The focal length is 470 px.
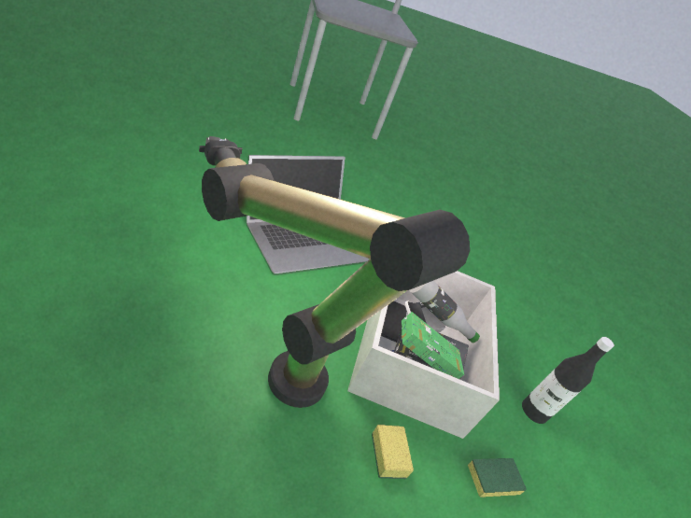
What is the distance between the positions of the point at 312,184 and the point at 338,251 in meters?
0.239

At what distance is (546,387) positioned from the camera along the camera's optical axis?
119.7 centimetres

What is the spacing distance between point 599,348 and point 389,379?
0.491 m

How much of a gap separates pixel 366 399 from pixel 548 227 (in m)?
1.402

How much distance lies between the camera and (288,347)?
3.239ft

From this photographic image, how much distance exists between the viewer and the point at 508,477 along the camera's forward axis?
106.3cm

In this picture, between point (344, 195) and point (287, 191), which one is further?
point (344, 195)

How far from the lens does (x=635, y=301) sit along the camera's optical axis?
188.0 cm

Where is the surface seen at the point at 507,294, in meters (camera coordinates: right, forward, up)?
(0.560, 1.640, -0.123)

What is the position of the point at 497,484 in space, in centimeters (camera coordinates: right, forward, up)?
(33.3, 104.0, -49.6)

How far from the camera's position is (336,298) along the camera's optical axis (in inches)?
33.82

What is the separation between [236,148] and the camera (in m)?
1.081

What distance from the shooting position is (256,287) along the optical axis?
1.290 metres

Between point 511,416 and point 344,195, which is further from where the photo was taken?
point 344,195

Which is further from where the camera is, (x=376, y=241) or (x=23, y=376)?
(x=23, y=376)

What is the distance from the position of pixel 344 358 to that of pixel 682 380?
1206 mm

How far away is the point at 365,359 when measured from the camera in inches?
41.49

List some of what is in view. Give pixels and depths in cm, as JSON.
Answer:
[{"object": "phone", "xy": [393, 320], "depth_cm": 134.6}, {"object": "bottle", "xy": [444, 309], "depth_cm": 117.0}, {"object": "box", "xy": [431, 346], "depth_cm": 107.9}, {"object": "sponge", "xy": [496, 477], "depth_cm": 105.3}]
